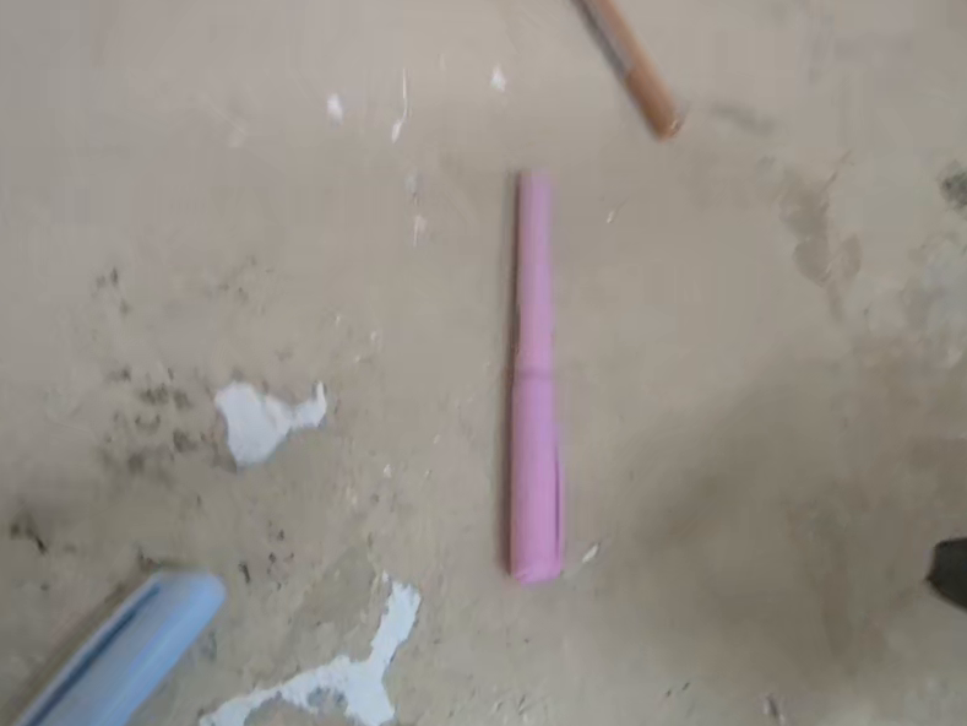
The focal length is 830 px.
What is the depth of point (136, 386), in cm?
21.0
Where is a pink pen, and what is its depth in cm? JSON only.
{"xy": [534, 467], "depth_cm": 23.4}
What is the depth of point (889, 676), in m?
0.27
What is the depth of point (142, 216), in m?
0.23
